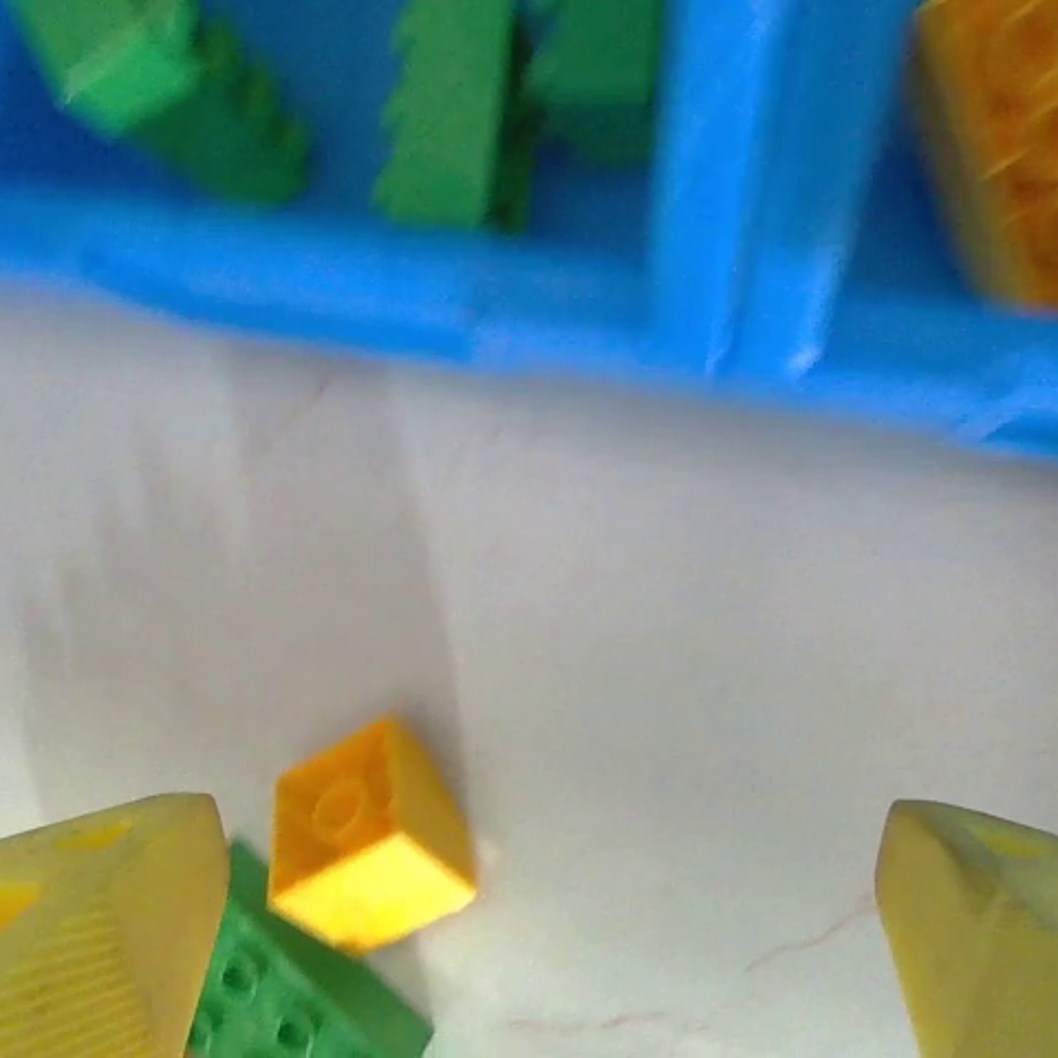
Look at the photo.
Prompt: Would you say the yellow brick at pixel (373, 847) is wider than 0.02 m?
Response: yes

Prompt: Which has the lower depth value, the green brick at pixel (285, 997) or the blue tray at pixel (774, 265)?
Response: blue tray

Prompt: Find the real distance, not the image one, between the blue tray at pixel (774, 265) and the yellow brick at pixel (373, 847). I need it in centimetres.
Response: 12.6

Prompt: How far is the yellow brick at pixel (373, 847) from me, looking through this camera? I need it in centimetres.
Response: 16.6

